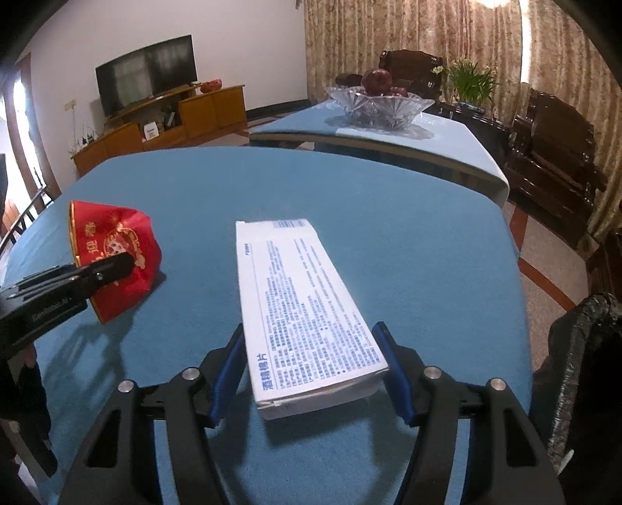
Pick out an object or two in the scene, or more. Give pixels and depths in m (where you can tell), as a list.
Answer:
- bench (389,218): 0.223 m
- black bag (583,350)
- white box (307,307): 0.109 m

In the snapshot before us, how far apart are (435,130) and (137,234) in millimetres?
694

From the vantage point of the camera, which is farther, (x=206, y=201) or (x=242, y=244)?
(x=206, y=201)

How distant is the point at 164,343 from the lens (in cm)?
13.9

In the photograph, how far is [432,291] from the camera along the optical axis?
0.161 m

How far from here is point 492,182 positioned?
33.6 centimetres

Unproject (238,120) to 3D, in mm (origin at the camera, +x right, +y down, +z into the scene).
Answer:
(-872, -1738, 2416)

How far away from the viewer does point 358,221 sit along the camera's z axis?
22.1cm

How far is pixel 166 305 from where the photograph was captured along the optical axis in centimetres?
16.3

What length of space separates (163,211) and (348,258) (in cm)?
24.3

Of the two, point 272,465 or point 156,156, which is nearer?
point 272,465

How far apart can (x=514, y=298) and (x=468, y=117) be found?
1980 millimetres

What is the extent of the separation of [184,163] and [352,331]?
1.466 feet

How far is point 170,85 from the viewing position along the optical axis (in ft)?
5.607

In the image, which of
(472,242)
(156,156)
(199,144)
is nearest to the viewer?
(472,242)

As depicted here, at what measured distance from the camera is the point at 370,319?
5.87 inches

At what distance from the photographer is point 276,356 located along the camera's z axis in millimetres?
89

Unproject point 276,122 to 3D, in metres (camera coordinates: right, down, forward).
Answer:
(-0.090, -0.369, 0.539)
